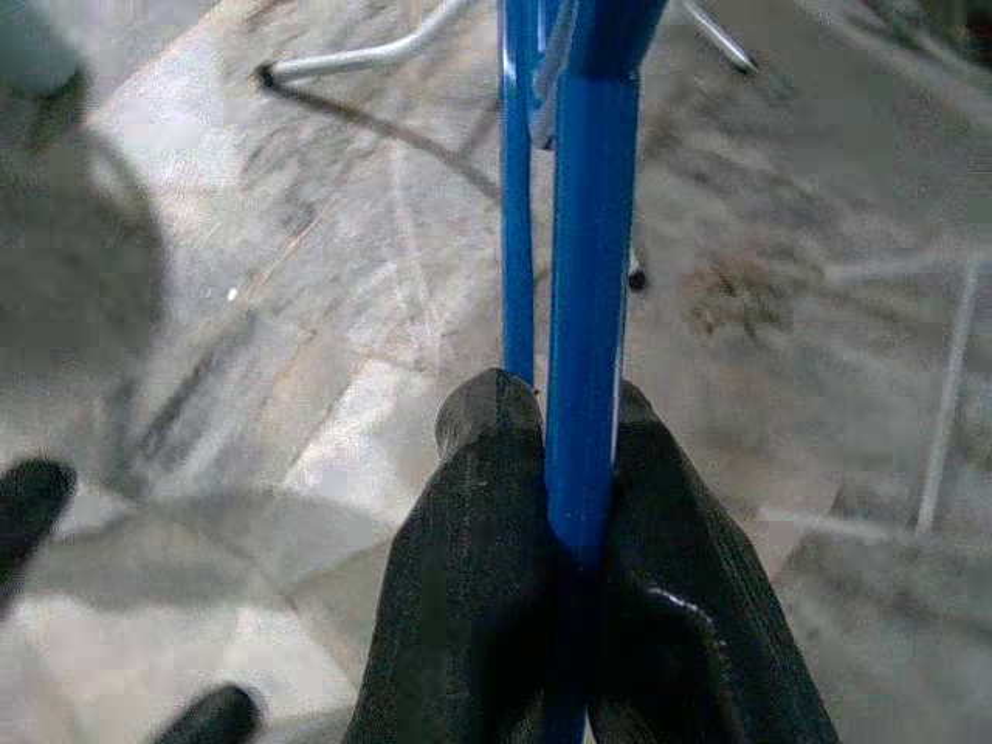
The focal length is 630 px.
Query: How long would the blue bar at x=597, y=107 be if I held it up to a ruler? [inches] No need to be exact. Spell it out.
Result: two inches
